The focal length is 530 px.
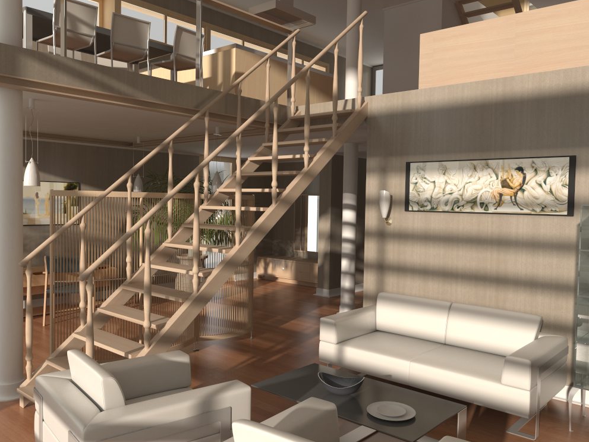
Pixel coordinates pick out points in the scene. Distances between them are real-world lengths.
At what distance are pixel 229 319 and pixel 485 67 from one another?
4.35 metres

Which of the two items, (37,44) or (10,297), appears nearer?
(10,297)

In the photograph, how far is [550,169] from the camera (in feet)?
14.3

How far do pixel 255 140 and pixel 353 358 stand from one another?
12.3ft

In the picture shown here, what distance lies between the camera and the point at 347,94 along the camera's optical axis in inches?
286

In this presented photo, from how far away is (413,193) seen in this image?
5.20 meters

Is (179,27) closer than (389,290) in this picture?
No

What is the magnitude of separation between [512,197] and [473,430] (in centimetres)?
199

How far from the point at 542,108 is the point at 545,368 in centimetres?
213

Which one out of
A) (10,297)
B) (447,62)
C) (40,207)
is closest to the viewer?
(10,297)

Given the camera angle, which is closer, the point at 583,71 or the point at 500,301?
the point at 583,71

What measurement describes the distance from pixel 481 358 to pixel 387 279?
1.51 m

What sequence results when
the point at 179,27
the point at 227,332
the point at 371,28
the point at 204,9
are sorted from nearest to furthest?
the point at 179,27 → the point at 227,332 → the point at 204,9 → the point at 371,28

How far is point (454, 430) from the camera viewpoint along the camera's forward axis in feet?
12.1

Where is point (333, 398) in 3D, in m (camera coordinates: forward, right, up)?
(3.45, 0.25, -1.16)

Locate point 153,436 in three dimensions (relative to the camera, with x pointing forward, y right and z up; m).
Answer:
(2.50, -0.67, -1.02)

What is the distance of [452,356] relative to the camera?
409 cm

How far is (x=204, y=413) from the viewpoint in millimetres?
2671

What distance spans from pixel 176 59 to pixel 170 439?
14.7 feet

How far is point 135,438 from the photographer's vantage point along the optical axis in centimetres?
244

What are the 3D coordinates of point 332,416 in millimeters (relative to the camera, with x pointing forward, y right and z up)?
(2590, 187, -959)

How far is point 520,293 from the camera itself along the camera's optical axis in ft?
14.9

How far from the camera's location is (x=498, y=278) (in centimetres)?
467
